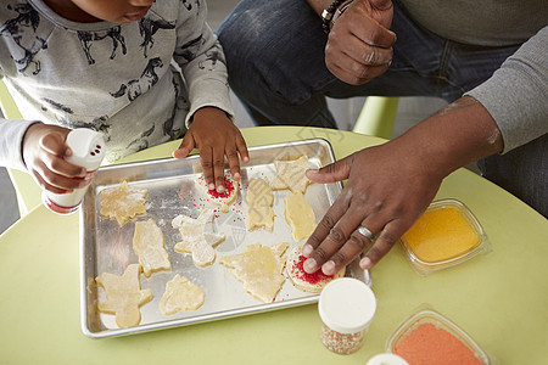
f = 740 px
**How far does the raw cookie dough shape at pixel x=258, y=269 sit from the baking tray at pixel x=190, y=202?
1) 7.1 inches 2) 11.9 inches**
1)

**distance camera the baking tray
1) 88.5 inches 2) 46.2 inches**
2)

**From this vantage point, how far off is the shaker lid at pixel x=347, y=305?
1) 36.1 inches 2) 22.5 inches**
1)

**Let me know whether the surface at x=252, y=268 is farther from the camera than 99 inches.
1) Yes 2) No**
2)

